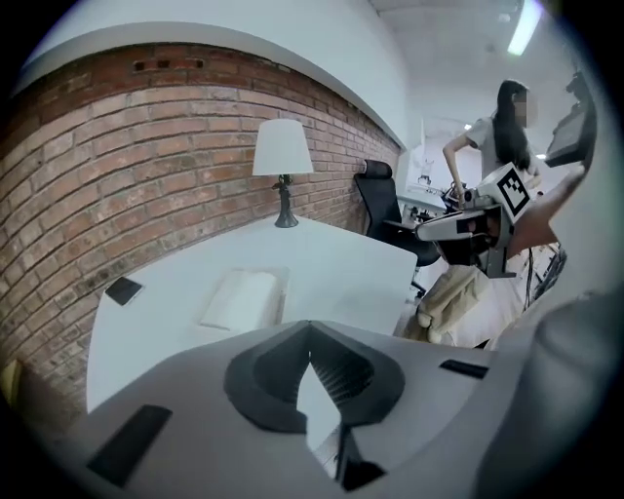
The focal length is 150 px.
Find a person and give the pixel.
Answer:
[506, 118]

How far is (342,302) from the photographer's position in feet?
0.85

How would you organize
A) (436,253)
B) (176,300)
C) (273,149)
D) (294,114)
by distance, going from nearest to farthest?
(176,300), (273,149), (294,114), (436,253)

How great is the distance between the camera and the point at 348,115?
0.82 m

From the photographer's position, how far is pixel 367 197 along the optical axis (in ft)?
3.74

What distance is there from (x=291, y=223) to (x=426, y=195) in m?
1.99

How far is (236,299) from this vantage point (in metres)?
0.18

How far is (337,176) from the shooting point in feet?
3.19

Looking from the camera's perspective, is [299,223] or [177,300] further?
[299,223]

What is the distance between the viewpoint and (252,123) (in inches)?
17.09

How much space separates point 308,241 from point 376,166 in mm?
1164

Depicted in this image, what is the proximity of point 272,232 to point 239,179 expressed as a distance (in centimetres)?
24.4

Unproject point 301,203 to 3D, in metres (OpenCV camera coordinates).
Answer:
(-0.046, -0.266, 0.797)

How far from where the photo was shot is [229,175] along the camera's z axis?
462 mm

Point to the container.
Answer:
(275, 292)

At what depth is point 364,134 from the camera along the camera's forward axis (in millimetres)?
1061

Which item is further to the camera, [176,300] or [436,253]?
[436,253]

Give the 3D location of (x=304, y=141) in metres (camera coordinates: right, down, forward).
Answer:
(-0.018, -0.362, 0.422)

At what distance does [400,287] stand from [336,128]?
3.327 feet

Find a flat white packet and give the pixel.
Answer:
(240, 296)
